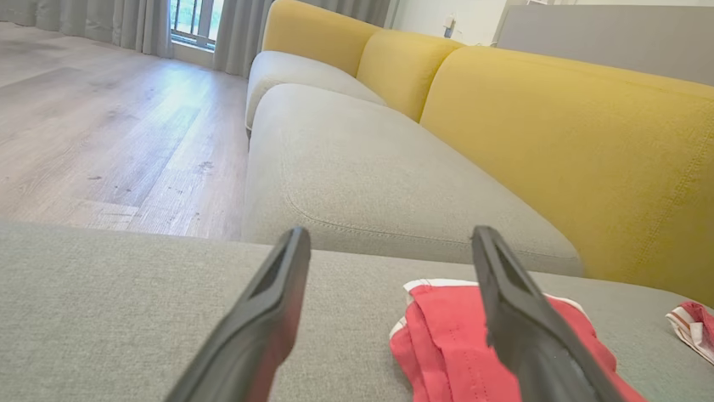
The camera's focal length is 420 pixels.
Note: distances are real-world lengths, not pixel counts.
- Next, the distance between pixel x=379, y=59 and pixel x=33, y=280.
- 7 ft
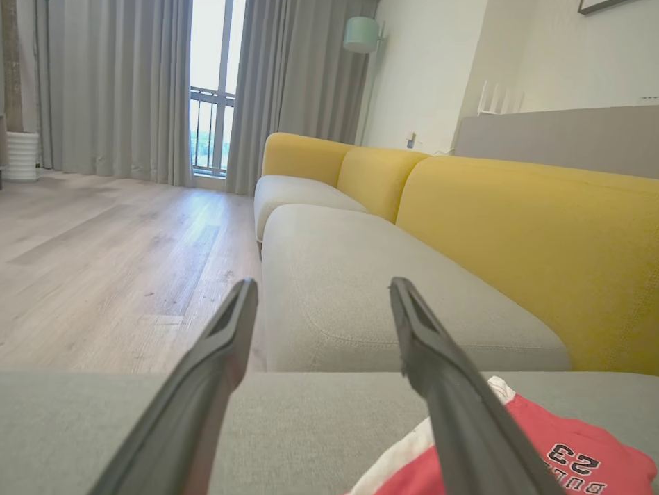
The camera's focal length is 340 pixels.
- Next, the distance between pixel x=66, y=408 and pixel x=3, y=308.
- 3 ft
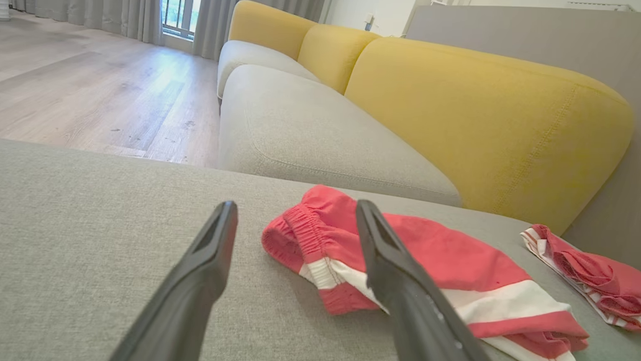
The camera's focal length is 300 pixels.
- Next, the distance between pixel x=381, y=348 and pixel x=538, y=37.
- 4 ft
